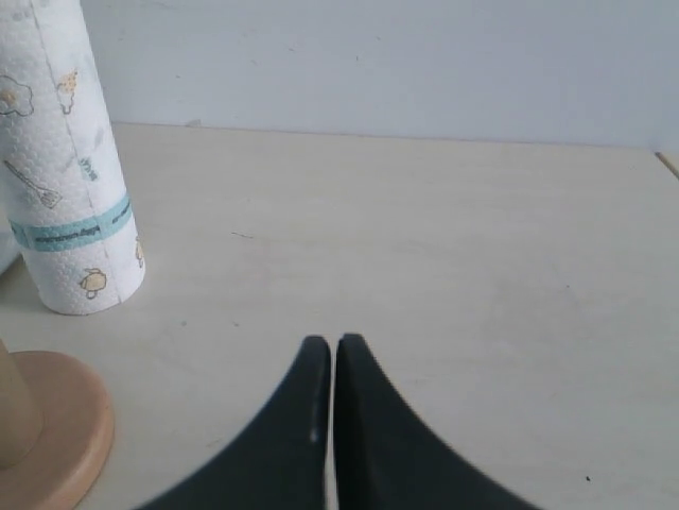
the roll @ [69, 159] offset left or right:
Left 172 mm
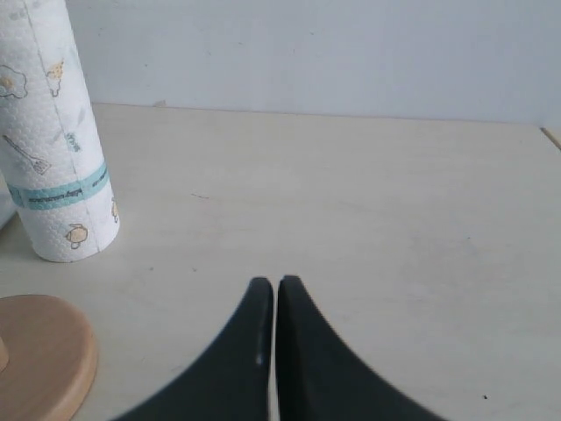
the roll @ [57, 141] offset left or right:
Left 174 mm
